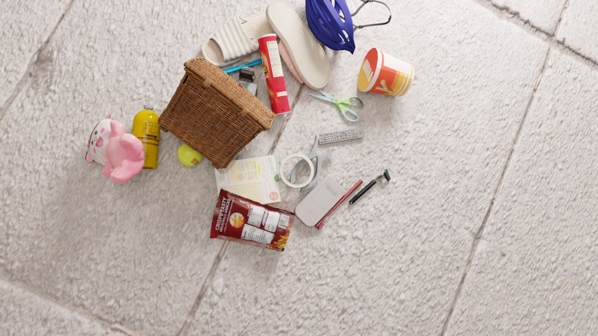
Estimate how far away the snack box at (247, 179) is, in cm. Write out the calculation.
Opposite edges: (215, 179), (278, 179)
Real size across the line of sight ≈ 17.1 cm
Apparent size = 278 − 215 = 63 px
Focal length ≈ 430 px
Distance from the camera = focal length × real size / apparent size = 430 × 17.1 / 63 = 116.7 cm
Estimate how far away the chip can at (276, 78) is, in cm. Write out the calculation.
Opposite edges: (266, 34), (281, 113)
Real size across the line of sight ≈ 22.2 cm
Apparent size = √((281 − 266)² + (113 − 34)²) = 80 px
Distance from the camera = focal length × real size / apparent size = 430 × 22.2 / 80 = 119.3 cm
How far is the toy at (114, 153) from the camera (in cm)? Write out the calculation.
Opposite edges: (91, 131), (139, 171)
Real size across the line of sight ≈ 15.6 cm
Apparent size = √((139 − 91)² + (171 − 131)²) = 62 px
Distance from the camera = focal length × real size / apparent size = 430 × 15.6 / 62 = 108.2 cm
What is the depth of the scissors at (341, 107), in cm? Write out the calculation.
Opposite edges: (309, 92), (354, 122)
Real size across the line of sight ≈ 15.6 cm
Apparent size = √((354 − 309)² + (122 − 92)²) = 54 px
Distance from the camera = focal length × real size / apparent size = 430 × 15.6 / 54 = 124.2 cm
